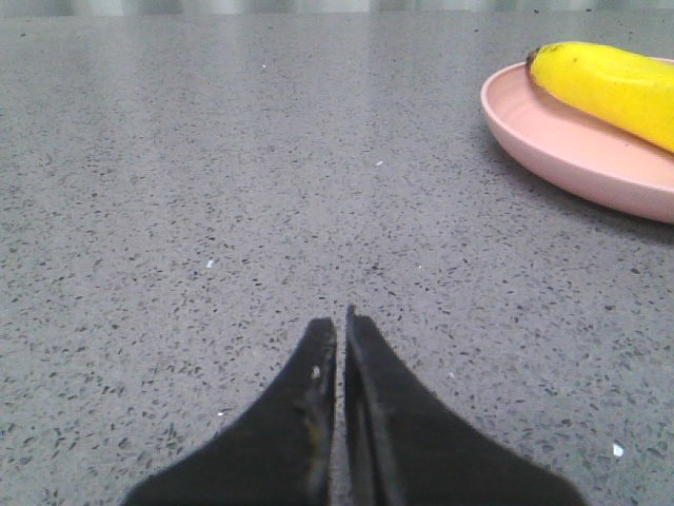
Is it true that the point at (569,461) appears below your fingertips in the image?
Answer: yes
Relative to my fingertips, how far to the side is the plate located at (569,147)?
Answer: right: 0.135 m
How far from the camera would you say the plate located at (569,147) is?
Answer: 0.298 m
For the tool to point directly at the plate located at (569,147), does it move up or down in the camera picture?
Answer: up
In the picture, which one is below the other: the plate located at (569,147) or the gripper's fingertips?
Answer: the gripper's fingertips
